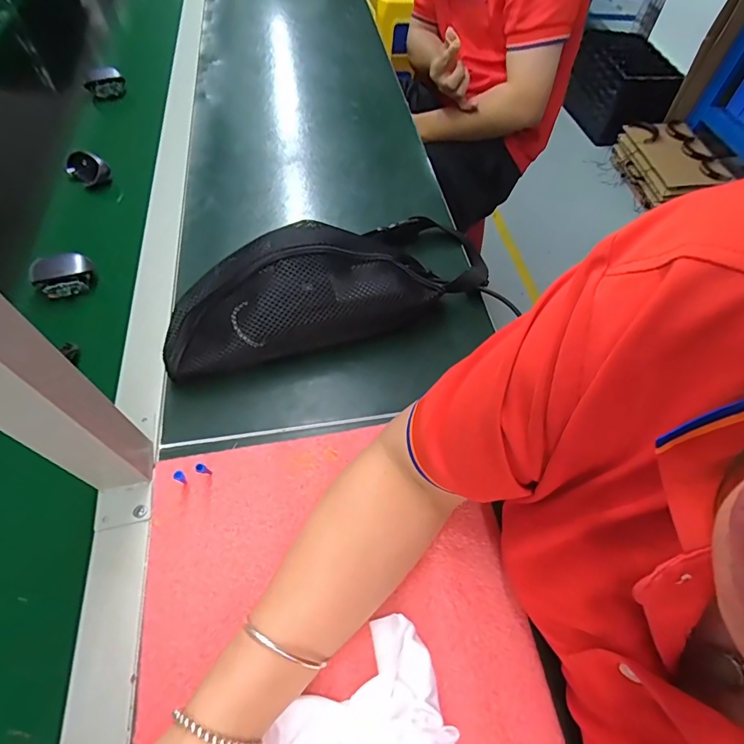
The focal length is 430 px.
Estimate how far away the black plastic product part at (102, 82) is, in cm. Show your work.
Opposite edges: (83, 84), (126, 84)
Physical size ≈ 6.3 cm
Apparent size = 126 - 83 = 43 px
Depth = focal length · physical size / apparent size = 430 · 6.3 / 43 = 63.0 cm
